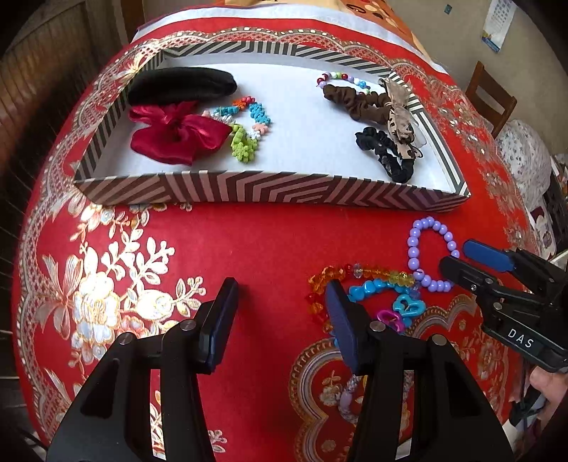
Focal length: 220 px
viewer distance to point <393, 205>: 0.157 meters
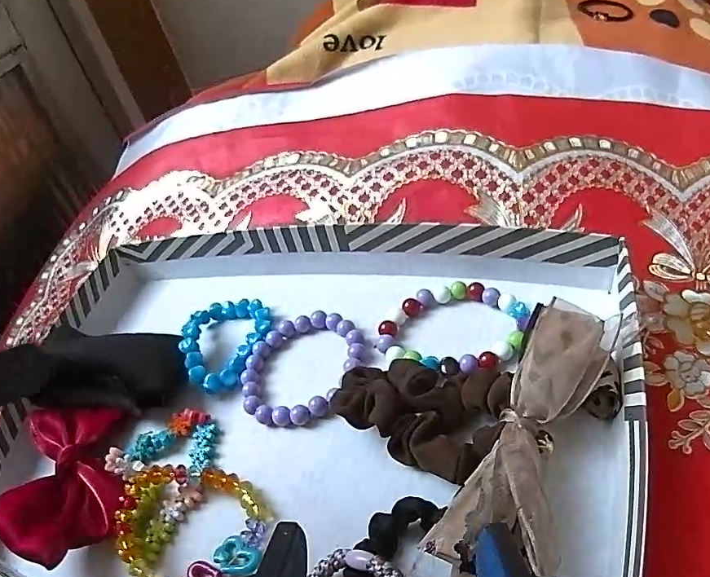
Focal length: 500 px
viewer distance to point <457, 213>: 0.298 meters
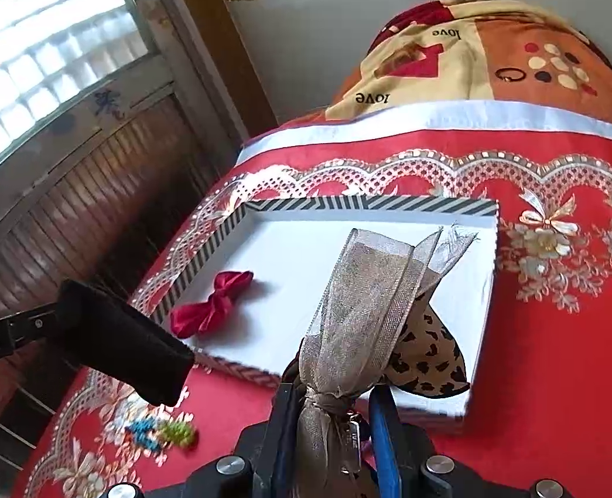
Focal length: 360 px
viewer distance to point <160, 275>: 0.505 meters
